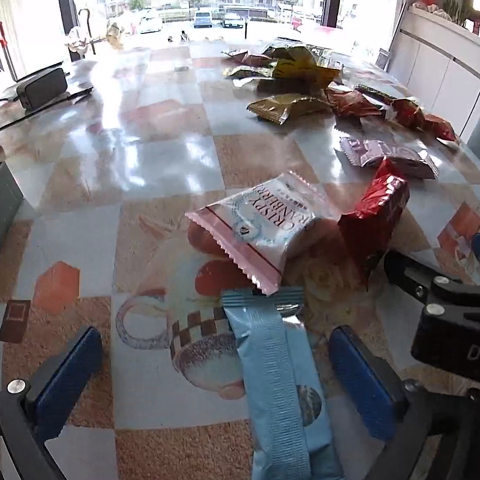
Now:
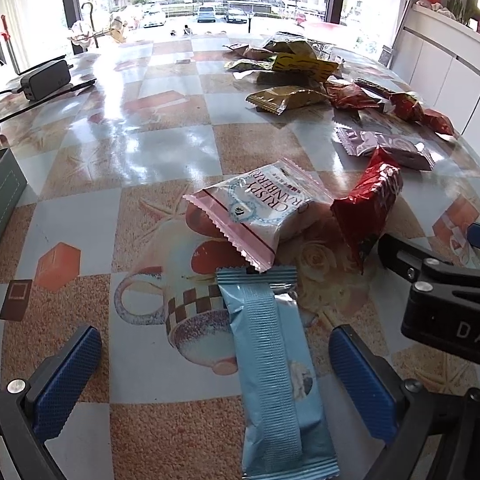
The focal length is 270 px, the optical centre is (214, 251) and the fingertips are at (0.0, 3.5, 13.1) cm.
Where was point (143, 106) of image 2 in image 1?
[142, 115]
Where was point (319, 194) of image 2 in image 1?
[324, 210]
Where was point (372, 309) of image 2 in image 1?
[379, 327]
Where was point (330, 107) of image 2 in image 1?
[331, 115]
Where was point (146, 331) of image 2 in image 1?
[149, 355]
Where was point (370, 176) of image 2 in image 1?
[377, 189]
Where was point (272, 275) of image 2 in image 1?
[279, 296]
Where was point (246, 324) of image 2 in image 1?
[254, 348]
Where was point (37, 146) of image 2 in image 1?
[34, 157]
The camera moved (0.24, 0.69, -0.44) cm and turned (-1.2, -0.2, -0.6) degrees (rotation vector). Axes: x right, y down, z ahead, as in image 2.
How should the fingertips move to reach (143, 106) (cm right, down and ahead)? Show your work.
Same point in image 1: (142, 115)
Lens distortion: too large to triangulate
Depth by eye: about 22.3 cm
Right of the camera: about -6.7 cm
Down from the camera: about -13.7 cm
Offset = (right, down, depth) - fingertips = (-6.7, -13.7, 22.3) - (0.0, 3.5, 13.1) = (-6.7, -17.2, 9.2) cm
If I closed now, would that point be between the fingertips? no
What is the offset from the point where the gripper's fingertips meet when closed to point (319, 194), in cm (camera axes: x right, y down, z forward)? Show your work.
Same point in image 1: (324, 210)
Lens distortion: too large to triangulate
Depth by eye: about 13.7 cm
Right of the camera: about 5.7 cm
Down from the camera: about -3.1 cm
Offset = (right, down, depth) - fingertips = (5.7, -3.1, 13.7) - (0.0, 3.5, 13.1) = (5.7, -6.6, 0.6) cm
If I closed now, would that point be between the fingertips? no
